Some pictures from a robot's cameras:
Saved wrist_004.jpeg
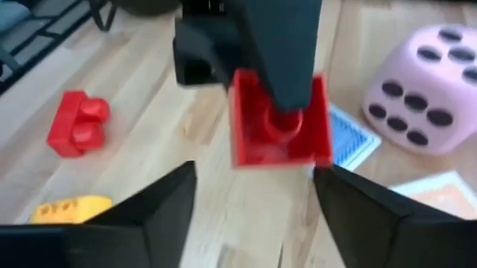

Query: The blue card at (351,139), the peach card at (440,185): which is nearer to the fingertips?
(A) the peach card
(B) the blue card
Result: B
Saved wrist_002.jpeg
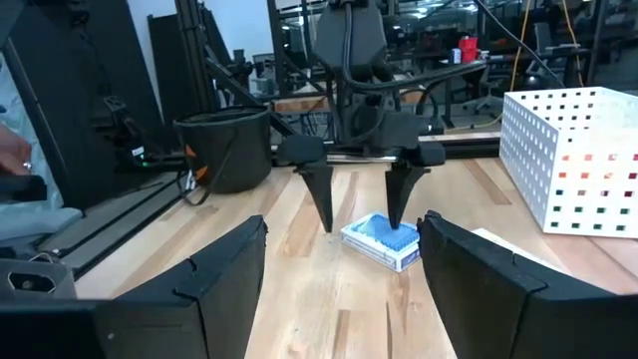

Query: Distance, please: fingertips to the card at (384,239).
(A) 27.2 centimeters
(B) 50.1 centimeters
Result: A
